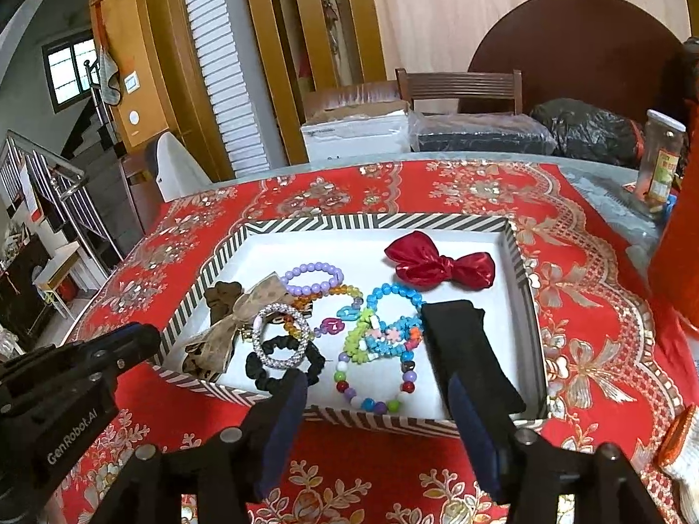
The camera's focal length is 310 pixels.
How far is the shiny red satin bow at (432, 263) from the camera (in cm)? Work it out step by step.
True size ≈ 10.9 cm
Opposite edges: (386, 248), (492, 283)
Size in pixels = √((492 − 386)² + (283 − 248)²) = 112 px
Distance = focal length × true size ÷ size in pixels = 310 × 10.9 ÷ 112 = 30.2 cm
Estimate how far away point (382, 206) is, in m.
0.423
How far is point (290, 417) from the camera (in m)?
0.097
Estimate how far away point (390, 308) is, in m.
0.280
